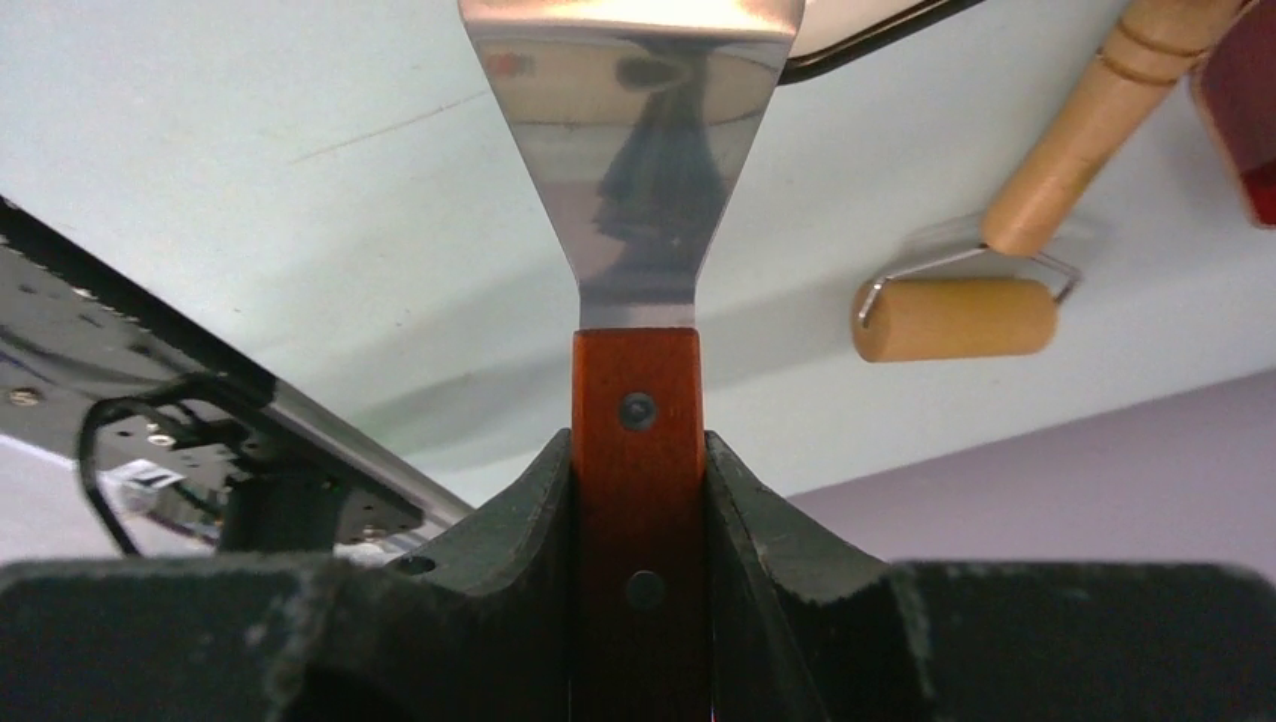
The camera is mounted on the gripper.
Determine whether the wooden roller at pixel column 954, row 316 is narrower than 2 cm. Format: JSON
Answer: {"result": false}
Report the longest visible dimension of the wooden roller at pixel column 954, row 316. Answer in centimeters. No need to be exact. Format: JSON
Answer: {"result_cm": 10}
